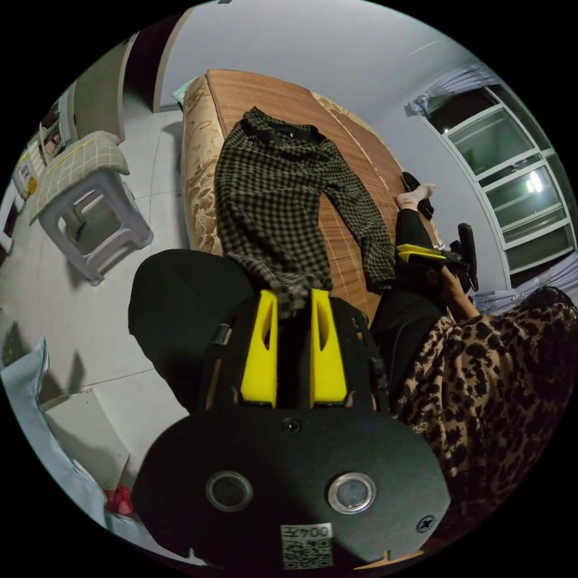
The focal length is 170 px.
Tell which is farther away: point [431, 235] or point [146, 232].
Point [431, 235]
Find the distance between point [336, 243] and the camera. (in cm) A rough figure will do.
Around 49 centimetres
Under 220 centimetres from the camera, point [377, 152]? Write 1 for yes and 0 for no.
1
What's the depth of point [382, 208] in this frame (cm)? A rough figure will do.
Around 72 centimetres
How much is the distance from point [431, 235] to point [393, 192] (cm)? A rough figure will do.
Around 66 centimetres
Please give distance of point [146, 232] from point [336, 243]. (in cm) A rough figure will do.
Around 100 centimetres
